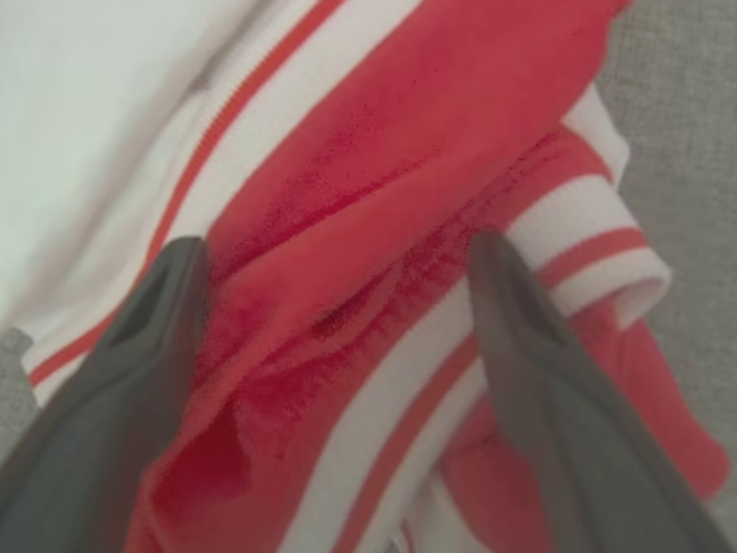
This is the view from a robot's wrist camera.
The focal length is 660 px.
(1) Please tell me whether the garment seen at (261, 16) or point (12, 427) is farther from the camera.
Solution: That's point (12, 427).
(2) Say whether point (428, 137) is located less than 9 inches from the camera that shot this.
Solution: yes
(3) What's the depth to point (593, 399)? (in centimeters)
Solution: I'd say 7.4 centimeters.
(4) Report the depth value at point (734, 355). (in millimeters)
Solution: About 145 millimeters.
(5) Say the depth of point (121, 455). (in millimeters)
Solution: Around 74 millimeters.
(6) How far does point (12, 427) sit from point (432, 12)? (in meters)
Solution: Just about 0.134 meters.
